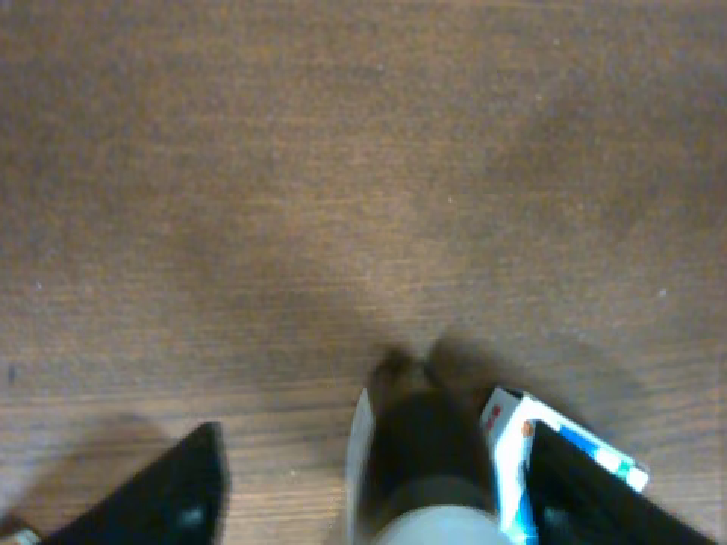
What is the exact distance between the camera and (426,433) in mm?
108

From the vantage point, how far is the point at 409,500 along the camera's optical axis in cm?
9.0

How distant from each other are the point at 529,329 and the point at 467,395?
0.03 meters

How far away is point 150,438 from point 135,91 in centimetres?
12.3

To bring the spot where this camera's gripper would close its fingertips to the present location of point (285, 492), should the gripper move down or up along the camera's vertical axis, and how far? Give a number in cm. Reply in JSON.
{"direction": "down", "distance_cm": 4.4}

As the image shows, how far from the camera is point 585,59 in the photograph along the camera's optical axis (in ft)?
0.61

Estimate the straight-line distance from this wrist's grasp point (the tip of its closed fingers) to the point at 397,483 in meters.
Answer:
0.009

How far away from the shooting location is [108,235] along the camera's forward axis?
17.5 centimetres

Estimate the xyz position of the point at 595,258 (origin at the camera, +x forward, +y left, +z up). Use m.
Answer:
(0.182, -0.088, 0.005)

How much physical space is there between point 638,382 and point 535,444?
11.8 centimetres

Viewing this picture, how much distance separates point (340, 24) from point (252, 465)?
16.3 cm

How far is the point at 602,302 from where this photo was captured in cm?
18.2

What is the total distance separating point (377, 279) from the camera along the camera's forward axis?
17.9 cm

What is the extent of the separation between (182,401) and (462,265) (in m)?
0.11

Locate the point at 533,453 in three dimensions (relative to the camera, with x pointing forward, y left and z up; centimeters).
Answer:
(8.9, -3.1, -3.3)

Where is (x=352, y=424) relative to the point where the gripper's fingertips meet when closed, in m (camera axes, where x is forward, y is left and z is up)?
(0.081, 0.006, -0.021)

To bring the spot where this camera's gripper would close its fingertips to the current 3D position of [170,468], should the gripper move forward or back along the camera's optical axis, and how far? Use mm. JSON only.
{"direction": "back", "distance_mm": 20}

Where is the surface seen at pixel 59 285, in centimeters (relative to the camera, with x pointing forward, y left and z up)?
(17.4, 10.6, -0.5)

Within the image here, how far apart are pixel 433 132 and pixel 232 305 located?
3.81 inches

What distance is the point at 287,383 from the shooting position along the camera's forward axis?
176 millimetres

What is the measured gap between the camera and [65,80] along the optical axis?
177 millimetres

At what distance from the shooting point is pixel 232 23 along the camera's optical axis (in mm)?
181
